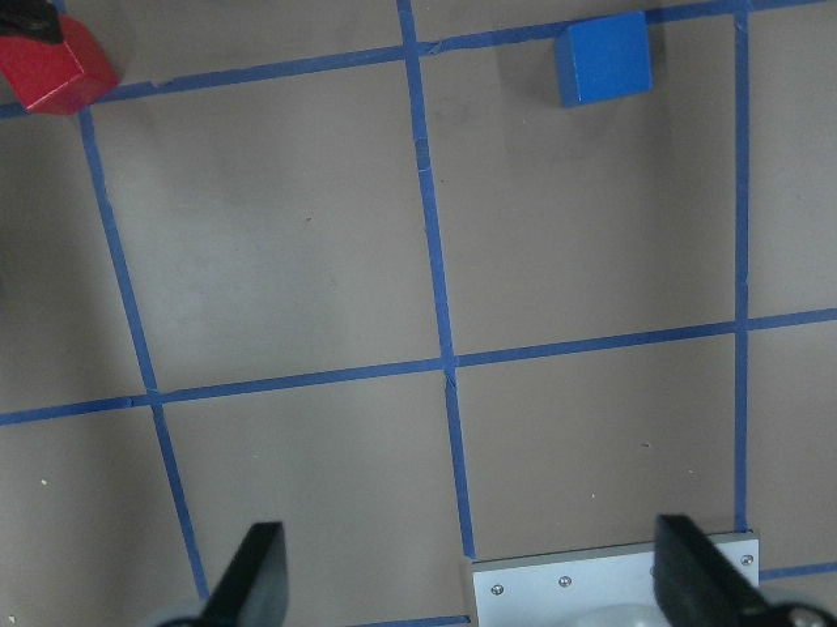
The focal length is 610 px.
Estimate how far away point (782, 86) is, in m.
0.446
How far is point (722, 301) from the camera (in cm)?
48.6
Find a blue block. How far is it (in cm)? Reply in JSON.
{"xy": [603, 55], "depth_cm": 39.4}
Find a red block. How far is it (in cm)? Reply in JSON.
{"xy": [56, 79], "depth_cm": 39.7}
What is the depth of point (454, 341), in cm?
49.4
